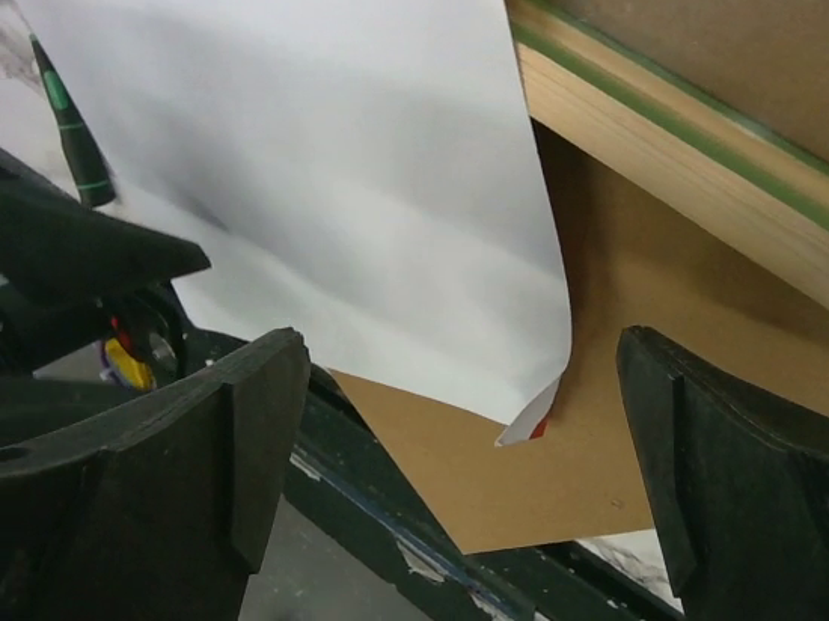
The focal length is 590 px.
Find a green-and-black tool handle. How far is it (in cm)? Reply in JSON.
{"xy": [85, 160], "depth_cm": 34.6}
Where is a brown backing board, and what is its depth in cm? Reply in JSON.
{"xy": [641, 266], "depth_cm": 17.4}
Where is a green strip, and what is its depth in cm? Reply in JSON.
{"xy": [570, 62], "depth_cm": 14.3}
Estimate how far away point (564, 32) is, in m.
0.15
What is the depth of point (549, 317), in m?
0.18
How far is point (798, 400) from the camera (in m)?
0.16
